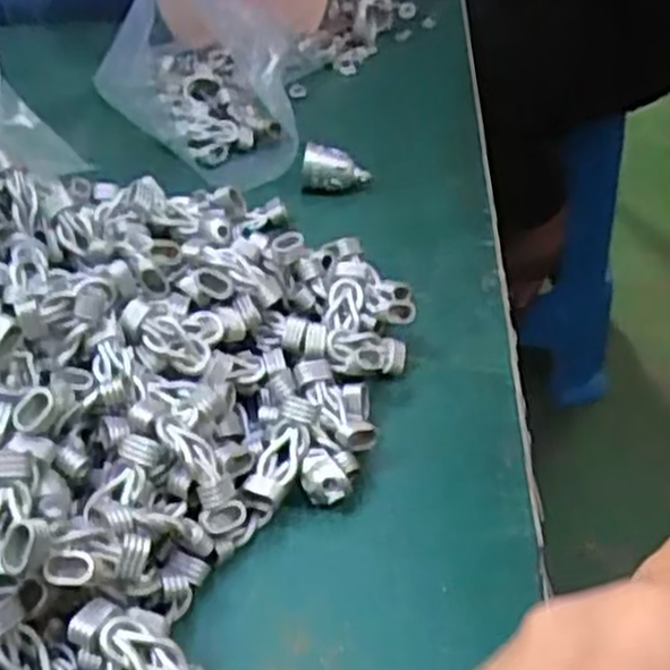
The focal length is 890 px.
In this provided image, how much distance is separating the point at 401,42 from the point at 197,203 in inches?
11.42

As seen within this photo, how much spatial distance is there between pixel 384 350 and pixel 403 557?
10.0 cm

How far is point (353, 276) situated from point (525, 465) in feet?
0.367

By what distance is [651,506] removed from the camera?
136.7 cm

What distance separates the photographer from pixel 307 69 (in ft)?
2.035

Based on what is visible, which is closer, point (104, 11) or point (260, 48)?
point (260, 48)

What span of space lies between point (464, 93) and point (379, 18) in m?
0.110

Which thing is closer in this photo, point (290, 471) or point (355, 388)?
point (290, 471)

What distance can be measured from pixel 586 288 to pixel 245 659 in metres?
1.152

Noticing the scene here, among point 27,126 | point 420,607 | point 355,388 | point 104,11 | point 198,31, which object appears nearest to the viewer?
point 420,607

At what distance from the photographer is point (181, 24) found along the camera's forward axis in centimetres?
59.3

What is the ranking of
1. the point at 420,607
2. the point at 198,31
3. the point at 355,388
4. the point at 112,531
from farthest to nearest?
the point at 198,31, the point at 355,388, the point at 420,607, the point at 112,531

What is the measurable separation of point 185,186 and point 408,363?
0.716ft

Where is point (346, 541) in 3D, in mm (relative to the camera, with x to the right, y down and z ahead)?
(4, 78, 325)

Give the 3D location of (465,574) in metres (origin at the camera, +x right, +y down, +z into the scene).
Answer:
(0.047, 0.087, 0.312)

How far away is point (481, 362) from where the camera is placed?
1.315ft

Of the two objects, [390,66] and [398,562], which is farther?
[390,66]

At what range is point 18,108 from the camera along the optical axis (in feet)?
1.713

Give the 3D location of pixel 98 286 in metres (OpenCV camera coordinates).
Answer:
(-0.090, -0.017, 0.349)

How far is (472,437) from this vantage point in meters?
0.364

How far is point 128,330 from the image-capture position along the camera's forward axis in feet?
1.140

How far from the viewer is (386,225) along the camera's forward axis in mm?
490

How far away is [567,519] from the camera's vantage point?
4.422 ft
